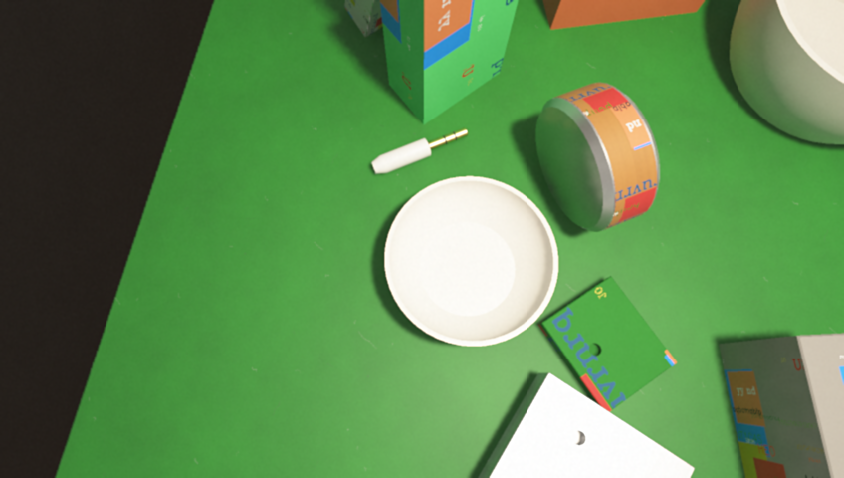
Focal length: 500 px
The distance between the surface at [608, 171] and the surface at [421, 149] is 127 mm.
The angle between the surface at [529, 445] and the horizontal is 0°.
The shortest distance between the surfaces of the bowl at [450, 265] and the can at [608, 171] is 23 mm.
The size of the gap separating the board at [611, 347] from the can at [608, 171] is 32 mm.
